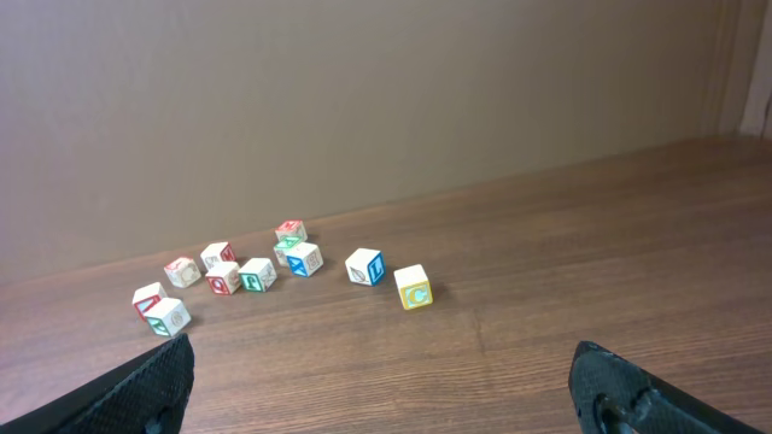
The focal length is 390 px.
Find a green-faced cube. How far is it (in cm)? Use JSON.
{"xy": [258, 271], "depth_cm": 46.9}
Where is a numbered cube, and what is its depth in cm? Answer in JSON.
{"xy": [366, 267], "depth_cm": 42.9}
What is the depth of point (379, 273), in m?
0.445
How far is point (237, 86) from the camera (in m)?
0.550
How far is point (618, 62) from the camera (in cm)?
55.5
